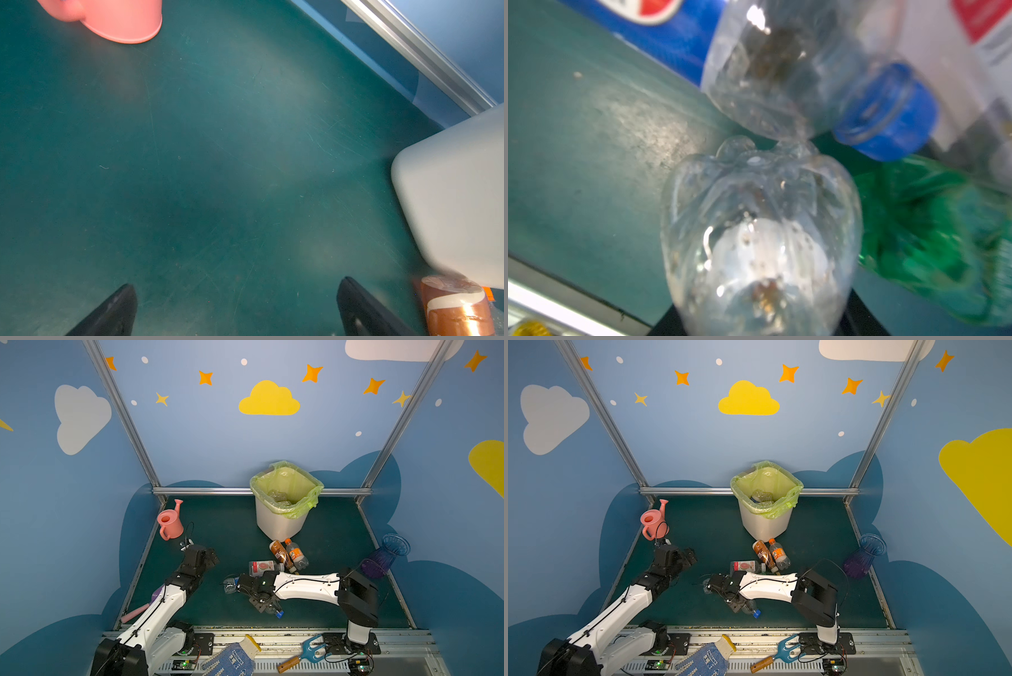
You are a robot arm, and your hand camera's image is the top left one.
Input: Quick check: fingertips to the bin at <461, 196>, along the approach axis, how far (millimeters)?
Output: 136 mm
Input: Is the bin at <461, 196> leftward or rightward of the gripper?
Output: Right
